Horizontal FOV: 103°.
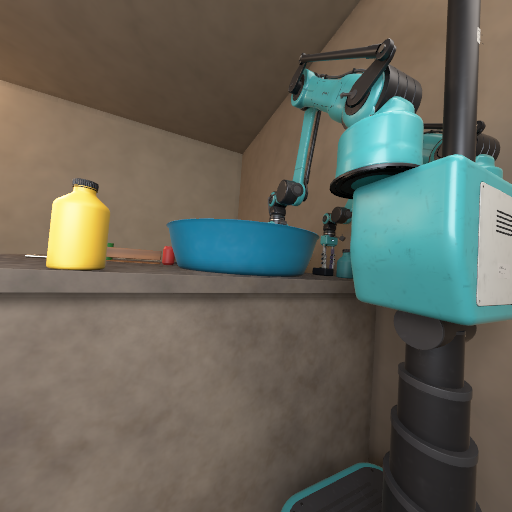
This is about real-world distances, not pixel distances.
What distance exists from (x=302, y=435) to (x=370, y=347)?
47.9 centimetres

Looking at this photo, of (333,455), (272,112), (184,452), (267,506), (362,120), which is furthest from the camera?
(272,112)

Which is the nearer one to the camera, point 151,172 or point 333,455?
point 333,455

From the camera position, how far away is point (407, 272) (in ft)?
1.102

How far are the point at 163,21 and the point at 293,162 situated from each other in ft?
4.283

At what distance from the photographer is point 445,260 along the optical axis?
0.285 metres

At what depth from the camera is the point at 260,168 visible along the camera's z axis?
2369mm

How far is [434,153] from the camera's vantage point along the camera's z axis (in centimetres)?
57.6

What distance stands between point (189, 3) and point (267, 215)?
5.059 ft

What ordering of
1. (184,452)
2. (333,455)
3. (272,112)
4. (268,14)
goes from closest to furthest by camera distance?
1. (184,452)
2. (333,455)
3. (268,14)
4. (272,112)

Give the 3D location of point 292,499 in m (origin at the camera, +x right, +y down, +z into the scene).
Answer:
(0.109, 0.730, 0.601)

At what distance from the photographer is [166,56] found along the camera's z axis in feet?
5.332

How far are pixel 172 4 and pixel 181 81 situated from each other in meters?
0.579

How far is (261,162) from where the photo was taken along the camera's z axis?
235.6 centimetres

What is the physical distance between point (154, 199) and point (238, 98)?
1500mm

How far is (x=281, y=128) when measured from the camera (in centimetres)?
197.5

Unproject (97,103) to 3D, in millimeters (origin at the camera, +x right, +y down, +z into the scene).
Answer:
(-1737, -1671, 2197)

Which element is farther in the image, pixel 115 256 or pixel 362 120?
pixel 115 256

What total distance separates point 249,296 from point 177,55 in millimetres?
2068

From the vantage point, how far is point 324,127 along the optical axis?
1.405m

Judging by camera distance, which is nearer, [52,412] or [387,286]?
[387,286]

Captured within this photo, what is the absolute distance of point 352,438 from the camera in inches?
35.45

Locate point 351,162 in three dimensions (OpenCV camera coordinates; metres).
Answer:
(0.178, -0.174, 0.373)
